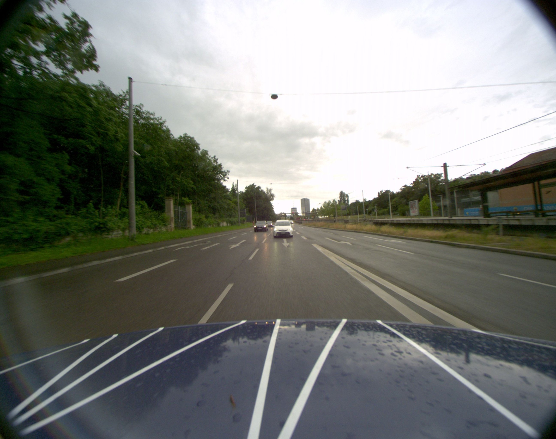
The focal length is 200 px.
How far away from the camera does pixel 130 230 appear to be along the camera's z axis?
13166mm

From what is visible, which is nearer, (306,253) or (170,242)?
(306,253)

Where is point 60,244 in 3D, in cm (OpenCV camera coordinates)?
(-1188, 122, 1062)

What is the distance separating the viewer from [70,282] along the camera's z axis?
593cm

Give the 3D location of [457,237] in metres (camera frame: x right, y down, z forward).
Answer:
(9.86, 0.85, 10.78)

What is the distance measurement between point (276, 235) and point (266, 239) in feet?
3.39

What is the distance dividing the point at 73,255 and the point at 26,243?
1.92 m

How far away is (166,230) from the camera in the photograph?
20432 mm

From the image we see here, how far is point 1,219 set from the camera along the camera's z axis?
9.44 meters

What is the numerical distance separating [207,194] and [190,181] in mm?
7475

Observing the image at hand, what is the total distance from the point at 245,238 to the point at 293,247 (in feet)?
24.7

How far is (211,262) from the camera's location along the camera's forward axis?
8230mm

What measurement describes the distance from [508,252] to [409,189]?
7561cm

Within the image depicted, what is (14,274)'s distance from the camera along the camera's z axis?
21.4 feet

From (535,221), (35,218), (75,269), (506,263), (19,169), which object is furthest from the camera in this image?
(535,221)

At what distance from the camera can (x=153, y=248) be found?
12489 mm

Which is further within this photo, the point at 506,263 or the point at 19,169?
the point at 19,169

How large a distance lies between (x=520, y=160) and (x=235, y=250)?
5723 cm

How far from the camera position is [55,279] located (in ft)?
20.9

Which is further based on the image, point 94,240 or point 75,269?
point 94,240

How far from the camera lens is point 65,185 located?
1645cm

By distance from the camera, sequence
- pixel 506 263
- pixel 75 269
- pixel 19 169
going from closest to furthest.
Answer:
pixel 506 263 < pixel 75 269 < pixel 19 169

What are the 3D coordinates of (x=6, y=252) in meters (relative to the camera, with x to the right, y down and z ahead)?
(-11.90, 1.33, 8.52)
